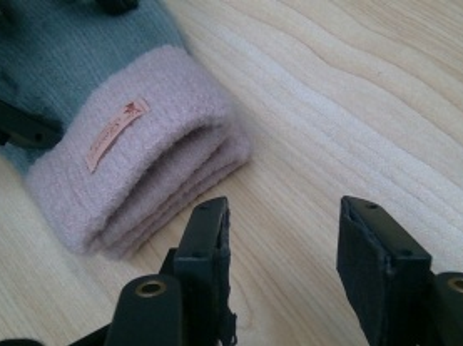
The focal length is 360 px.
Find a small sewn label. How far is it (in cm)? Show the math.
Position in the image: (134, 109)
Endpoints: (86, 163), (143, 99)
Span in the image = √((143 − 86)² + (163 − 99)²) = 86 px
Real span ≈ 3.1 cm
Distance from the camera = focal length × real span / span in the image = 360 × 3.1 / 86 = 13.0 cm
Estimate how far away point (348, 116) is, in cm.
16.5
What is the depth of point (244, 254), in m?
0.152
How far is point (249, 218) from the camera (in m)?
0.156
